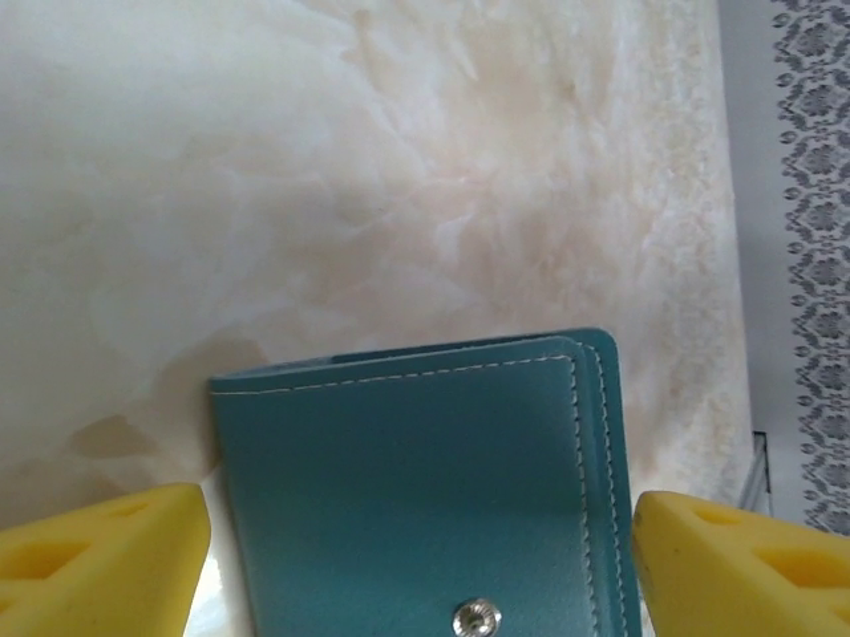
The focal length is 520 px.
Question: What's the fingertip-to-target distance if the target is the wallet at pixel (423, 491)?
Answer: 5 mm from the fingertips.

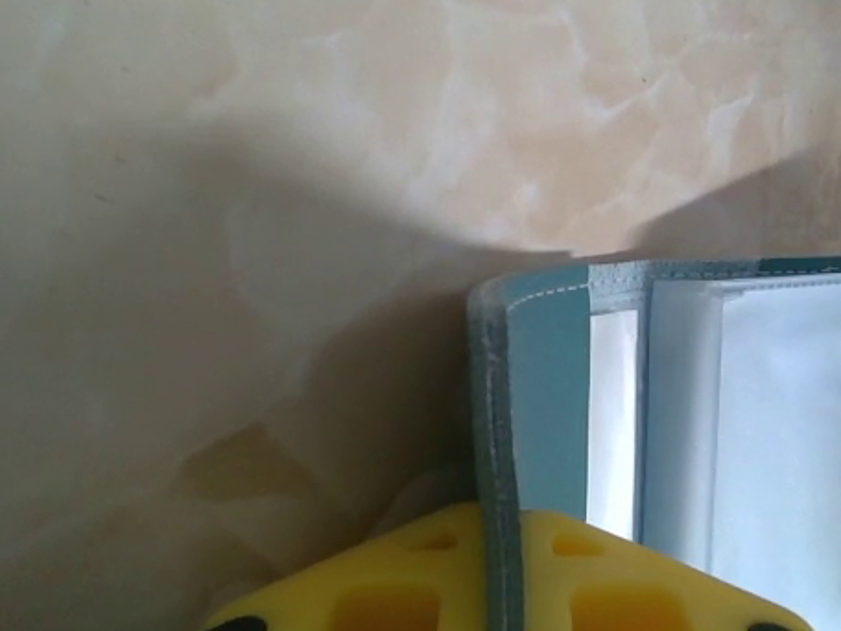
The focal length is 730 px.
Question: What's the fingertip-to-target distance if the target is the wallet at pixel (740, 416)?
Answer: 51 mm from the fingertips.

